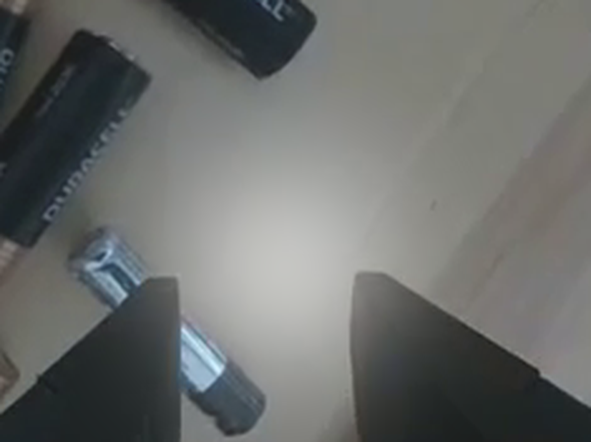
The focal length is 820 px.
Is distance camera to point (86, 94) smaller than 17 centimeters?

Yes.

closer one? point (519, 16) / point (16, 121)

point (16, 121)

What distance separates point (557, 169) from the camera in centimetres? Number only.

16.7

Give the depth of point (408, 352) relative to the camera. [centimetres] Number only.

8.3

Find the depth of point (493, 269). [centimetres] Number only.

16.6

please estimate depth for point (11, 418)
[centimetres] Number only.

6.6

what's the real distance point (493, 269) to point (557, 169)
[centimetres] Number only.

2.3

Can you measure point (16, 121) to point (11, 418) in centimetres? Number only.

6.3

